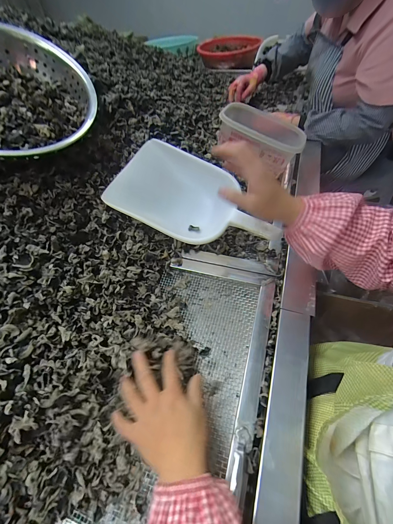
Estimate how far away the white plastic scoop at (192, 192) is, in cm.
48.0
